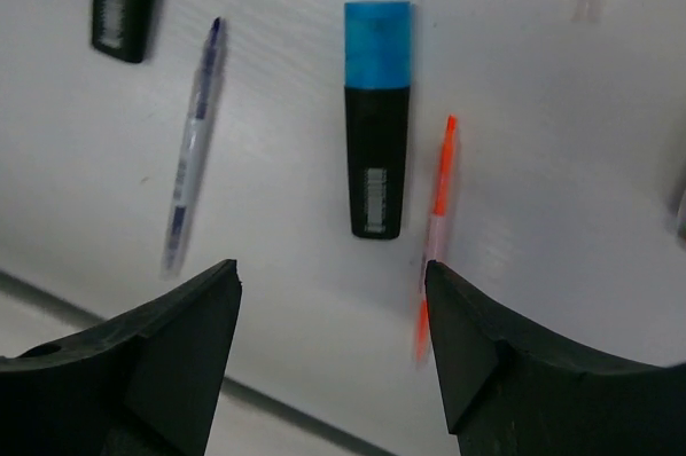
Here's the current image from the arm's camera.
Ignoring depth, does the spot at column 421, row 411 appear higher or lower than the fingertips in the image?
lower

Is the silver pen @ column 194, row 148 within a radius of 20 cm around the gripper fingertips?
yes

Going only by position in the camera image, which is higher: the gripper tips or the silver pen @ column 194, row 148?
the silver pen @ column 194, row 148

